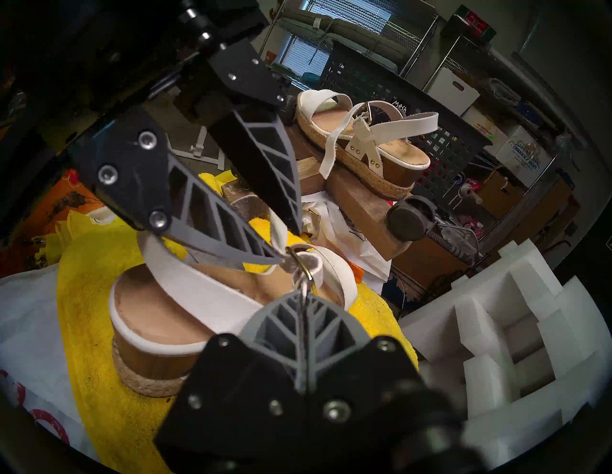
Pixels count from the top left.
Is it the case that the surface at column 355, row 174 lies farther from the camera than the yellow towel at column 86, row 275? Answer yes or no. Yes
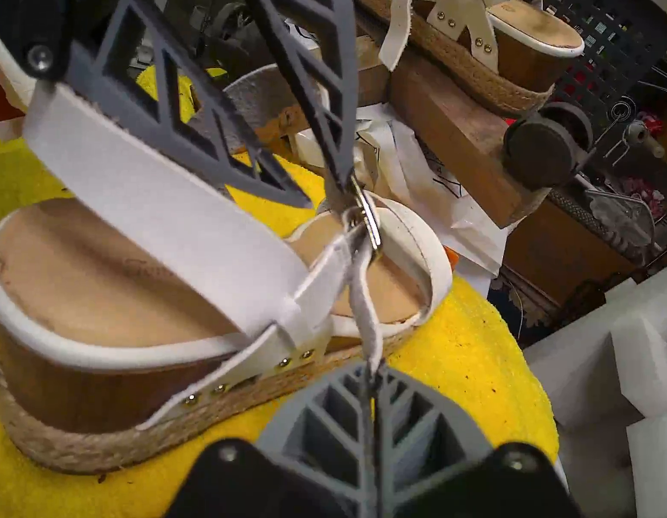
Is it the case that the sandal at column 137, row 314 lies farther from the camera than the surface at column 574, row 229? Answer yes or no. No
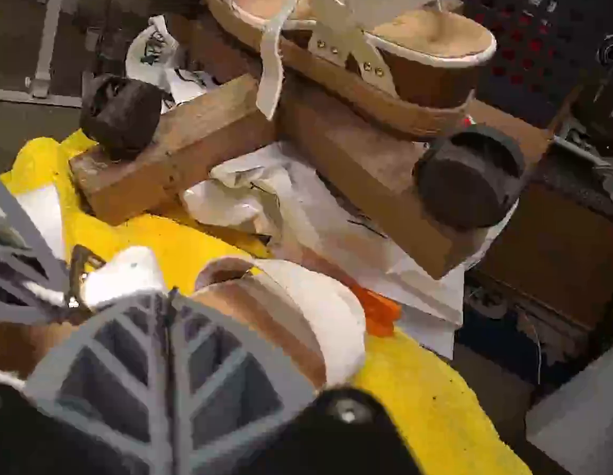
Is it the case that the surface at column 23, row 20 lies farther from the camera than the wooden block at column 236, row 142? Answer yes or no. Yes
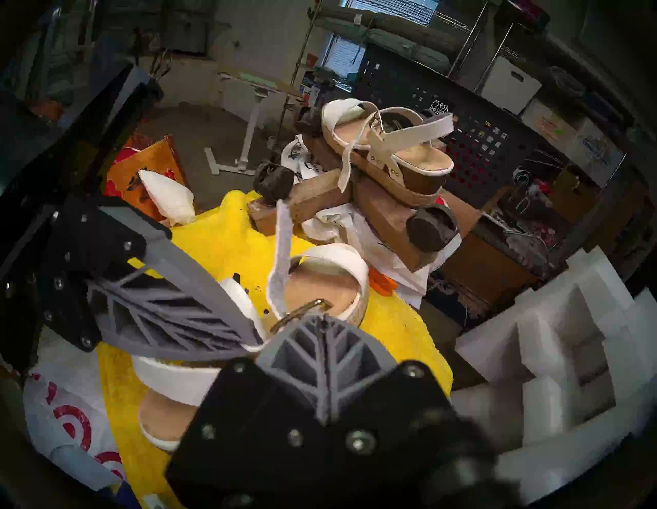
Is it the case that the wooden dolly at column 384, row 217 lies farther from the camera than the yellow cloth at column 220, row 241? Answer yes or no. Yes
